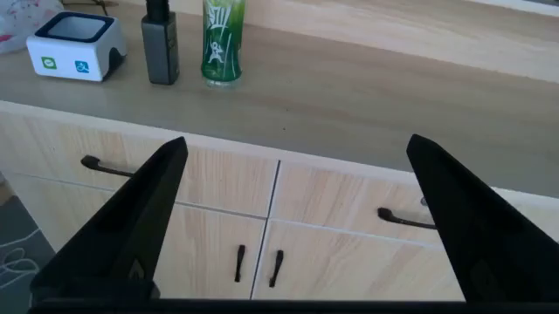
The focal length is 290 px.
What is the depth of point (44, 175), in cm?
47.9
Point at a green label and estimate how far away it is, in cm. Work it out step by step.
Position in the image: (222, 44)
Opposite edges: (203, 42), (241, 43)
Apparent size = sqrt((241 - 203)^2 + (43 - 42)^2) = 38 px
Actual size ≈ 5.8 cm
Distance from the camera = focal length * actual size / apparent size = 290 * 5.8 / 38 = 44.3 cm
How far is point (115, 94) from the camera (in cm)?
43.9
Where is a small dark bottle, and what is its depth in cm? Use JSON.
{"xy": [161, 48], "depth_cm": 42.6}
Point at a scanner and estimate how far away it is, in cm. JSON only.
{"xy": [74, 48], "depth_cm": 41.5}
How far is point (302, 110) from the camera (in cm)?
48.9
